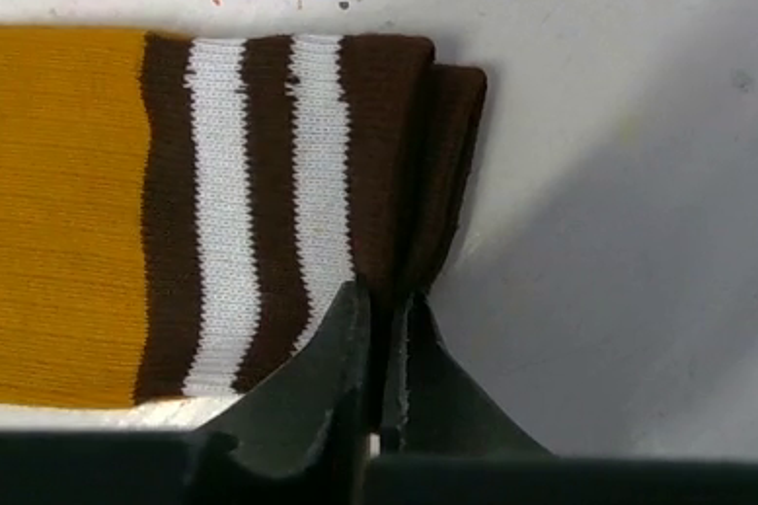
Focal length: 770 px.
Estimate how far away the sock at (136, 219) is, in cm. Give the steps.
Real size ≈ 7.9 cm
Edges: (131, 404), (143, 34)
Apparent size = √((143 − 131)² + (404 − 34)²) = 370 px
Distance = focal length × real size / apparent size = 770 × 7.9 / 370 = 16.4 cm
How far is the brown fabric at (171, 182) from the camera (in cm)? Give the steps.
Real size ≈ 7.5 cm
Edges: (167, 395), (174, 40)
Apparent size = √((174 − 167)² + (395 − 40)²) = 355 px
Distance = focal length × real size / apparent size = 770 × 7.5 / 355 = 16.3 cm
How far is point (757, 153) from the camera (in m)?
0.142
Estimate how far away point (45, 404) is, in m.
0.168
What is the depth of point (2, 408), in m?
0.174
